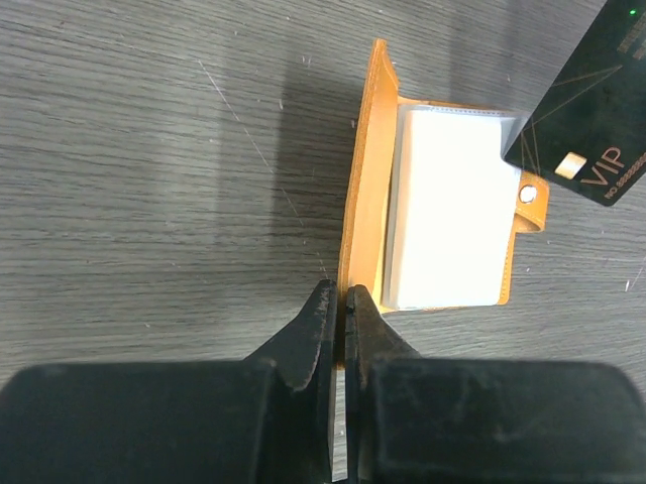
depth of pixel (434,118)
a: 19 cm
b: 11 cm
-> a
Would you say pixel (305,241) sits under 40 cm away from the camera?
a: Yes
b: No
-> a
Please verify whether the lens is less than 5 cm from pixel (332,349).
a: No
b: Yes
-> a
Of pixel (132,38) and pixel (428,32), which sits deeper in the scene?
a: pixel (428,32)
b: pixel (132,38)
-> a
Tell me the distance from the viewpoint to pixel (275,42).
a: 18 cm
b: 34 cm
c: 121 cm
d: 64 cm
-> a
